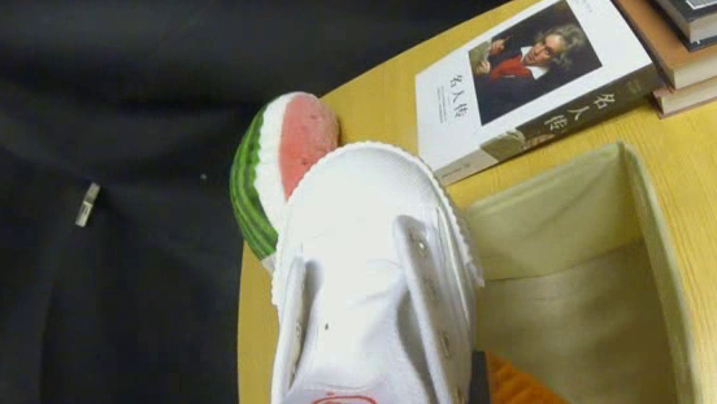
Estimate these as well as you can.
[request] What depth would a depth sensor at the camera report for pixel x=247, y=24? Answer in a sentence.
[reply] It's roughly 656 millimeters from the lens.
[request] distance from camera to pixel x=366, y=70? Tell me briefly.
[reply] Estimated at 746 millimeters.
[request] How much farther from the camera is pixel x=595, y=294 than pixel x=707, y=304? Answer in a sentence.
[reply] It's 67 millimeters farther away.
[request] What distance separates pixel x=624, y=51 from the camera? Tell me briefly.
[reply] About 295 millimeters.
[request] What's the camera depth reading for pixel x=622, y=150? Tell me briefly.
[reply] 182 millimeters, roughly.
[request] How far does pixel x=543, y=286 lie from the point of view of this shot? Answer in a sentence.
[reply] It's roughly 338 millimeters from the lens.
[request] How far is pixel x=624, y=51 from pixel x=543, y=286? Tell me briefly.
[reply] About 252 millimeters apart.
